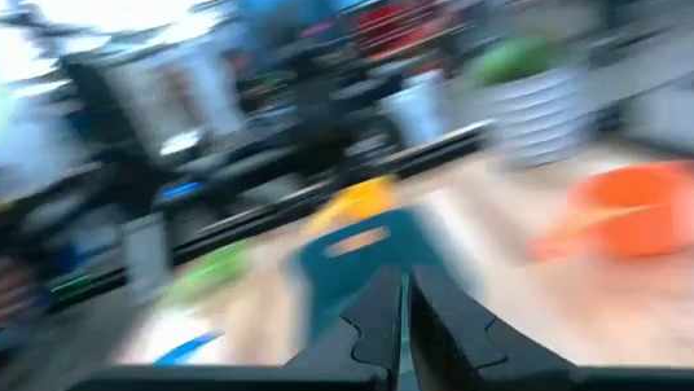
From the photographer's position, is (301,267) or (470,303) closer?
(470,303)

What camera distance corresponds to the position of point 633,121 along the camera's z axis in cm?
57.5

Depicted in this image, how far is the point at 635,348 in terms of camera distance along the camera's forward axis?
0.271 m

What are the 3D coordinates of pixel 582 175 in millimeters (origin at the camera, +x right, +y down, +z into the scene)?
(288, -24, 502)

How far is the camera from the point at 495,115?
0.591 m

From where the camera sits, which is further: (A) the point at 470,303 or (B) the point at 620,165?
(B) the point at 620,165

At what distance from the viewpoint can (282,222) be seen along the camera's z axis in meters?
0.768

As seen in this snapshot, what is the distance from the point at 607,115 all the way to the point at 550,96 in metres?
0.126

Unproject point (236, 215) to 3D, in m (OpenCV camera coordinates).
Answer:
(-0.209, 0.039, 0.802)

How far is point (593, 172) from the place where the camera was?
0.497 metres

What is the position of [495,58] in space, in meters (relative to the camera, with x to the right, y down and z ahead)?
(0.212, -0.195, 0.598)

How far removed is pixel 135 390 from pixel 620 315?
0.353m

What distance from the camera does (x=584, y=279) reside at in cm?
34.7

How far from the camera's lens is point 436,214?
559 millimetres

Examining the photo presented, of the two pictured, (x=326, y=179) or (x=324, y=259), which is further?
(x=326, y=179)

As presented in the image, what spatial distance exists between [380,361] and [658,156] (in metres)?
0.545

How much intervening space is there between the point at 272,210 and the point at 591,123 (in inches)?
21.32

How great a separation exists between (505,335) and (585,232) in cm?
36.8

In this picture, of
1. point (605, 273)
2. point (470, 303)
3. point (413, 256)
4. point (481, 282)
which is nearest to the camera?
point (470, 303)

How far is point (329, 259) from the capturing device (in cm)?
45.5

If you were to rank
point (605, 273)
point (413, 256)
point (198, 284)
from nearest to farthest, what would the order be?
1. point (605, 273)
2. point (413, 256)
3. point (198, 284)

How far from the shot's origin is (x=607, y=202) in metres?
0.390

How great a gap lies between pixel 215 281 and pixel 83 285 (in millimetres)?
333
